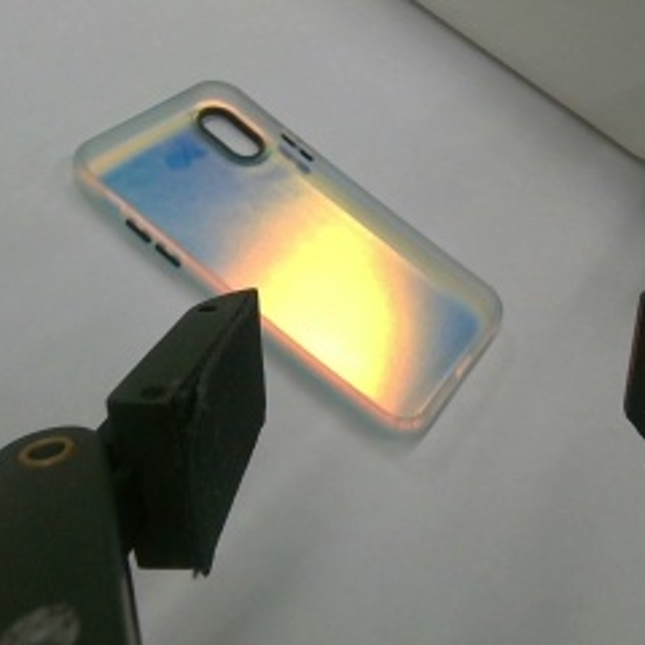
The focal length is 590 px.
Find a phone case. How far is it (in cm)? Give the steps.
Pixel: (251, 213)
Endpoints: (130, 118), (462, 378)
Size in the image = √((462 - 130)² + (378 - 118)²) = 422 px
True size ≈ 15.7 cm
Depth = focal length · true size / size in the image = 590 · 15.7 / 422 = 22.0 cm
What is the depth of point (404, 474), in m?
0.180
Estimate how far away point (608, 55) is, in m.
0.280
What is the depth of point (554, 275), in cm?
24.7
